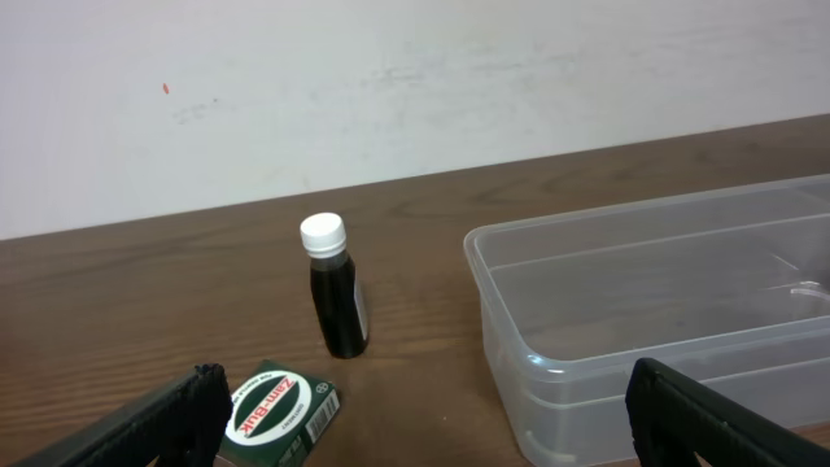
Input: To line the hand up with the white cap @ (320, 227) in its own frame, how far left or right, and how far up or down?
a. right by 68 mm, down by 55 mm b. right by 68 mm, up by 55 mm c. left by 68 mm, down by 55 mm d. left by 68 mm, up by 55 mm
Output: c
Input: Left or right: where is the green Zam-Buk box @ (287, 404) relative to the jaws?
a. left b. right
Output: a
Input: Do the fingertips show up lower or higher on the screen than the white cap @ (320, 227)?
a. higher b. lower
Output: b
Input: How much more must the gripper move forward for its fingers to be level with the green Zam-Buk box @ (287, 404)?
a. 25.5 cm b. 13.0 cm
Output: b
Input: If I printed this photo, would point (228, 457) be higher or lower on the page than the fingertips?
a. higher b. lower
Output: b
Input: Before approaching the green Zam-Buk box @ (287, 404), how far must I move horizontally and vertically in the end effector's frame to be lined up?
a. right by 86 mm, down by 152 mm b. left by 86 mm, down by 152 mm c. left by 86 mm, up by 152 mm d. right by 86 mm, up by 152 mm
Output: b
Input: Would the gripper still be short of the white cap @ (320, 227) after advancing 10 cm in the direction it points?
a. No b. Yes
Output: b
